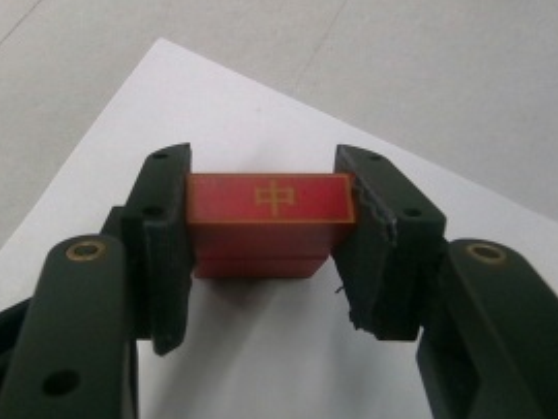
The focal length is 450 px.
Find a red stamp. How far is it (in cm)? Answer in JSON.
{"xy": [269, 226], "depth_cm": 9.3}
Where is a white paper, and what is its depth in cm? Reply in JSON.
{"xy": [505, 232], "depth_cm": 13.2}
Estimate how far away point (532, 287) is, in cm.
6.8
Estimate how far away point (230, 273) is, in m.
0.120
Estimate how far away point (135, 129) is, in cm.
13.7
